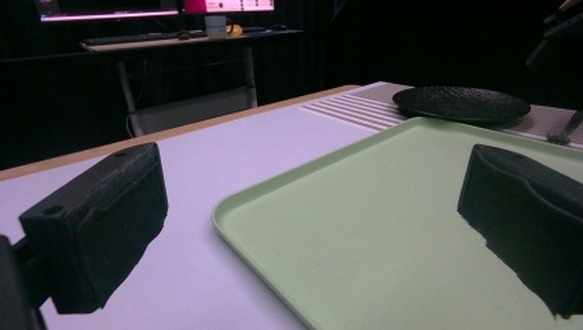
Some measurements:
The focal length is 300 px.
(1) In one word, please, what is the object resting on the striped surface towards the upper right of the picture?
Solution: Plate
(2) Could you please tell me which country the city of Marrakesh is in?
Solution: Marrakesh is in Morocco.
(3) Now determine: the tray located at <384, 227> or point <142, 69>, which is farther from the camera?
Solution: point <142, 69>
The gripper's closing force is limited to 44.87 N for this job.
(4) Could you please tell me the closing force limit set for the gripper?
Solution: 44.87 N
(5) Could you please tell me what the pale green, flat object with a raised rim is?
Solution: a tray
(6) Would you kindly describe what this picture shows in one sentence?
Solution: Two black gripper fingers frame a white tabletop holding a light green tray and a dark plate on a striped surface, with a desk and screens in the background.
